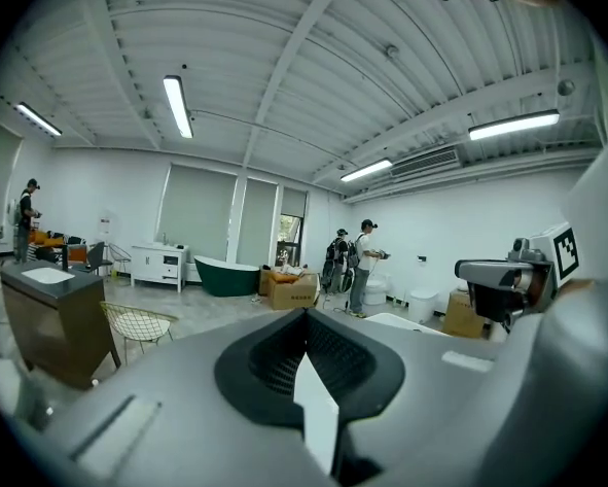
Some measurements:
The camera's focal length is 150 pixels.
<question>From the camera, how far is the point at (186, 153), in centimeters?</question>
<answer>233.1</answer>
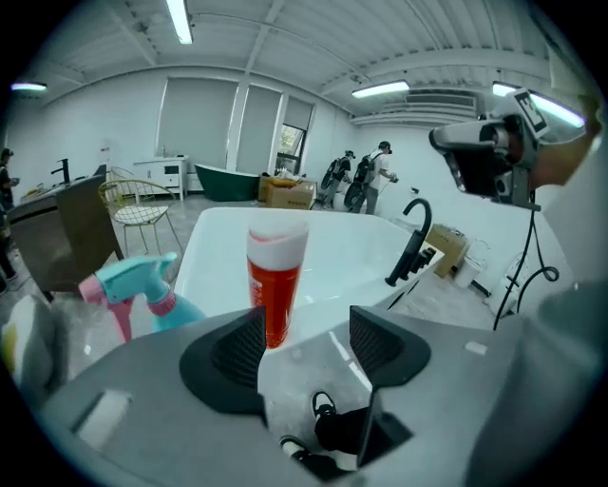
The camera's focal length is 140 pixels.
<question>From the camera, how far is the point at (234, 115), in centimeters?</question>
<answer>215.0</answer>
